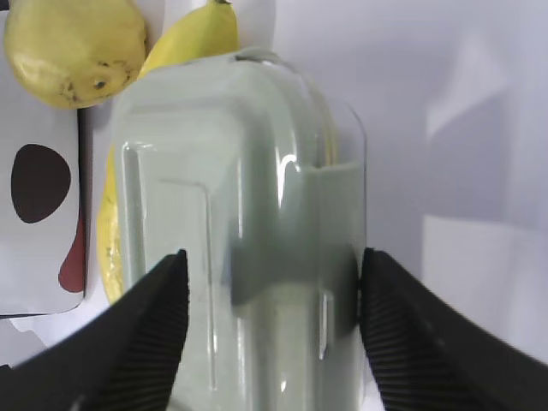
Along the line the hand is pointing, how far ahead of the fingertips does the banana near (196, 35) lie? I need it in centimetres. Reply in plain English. The forward distance from the fingertips along the approach axis to the banana near (196, 35) is 8.7 centimetres.
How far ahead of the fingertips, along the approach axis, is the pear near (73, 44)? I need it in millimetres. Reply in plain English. In the gripper's forward direction, the gap from the tips to the pear near (73, 44) measures 118 millimetres.
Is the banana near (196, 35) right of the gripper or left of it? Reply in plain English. For alignment with the banana near (196, 35), the direction of travel is left.
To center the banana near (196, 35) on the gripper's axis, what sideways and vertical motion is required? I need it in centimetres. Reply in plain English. To line the gripper up with the banana near (196, 35) in its own frame, it should move 2.9 centimetres to the left and 5.9 centimetres up.
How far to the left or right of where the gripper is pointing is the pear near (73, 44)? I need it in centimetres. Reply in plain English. The sideways correction needed to align the end effector with the pear near (73, 44) is 9.3 centimetres to the left.
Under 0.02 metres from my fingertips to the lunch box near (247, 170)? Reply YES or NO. NO.
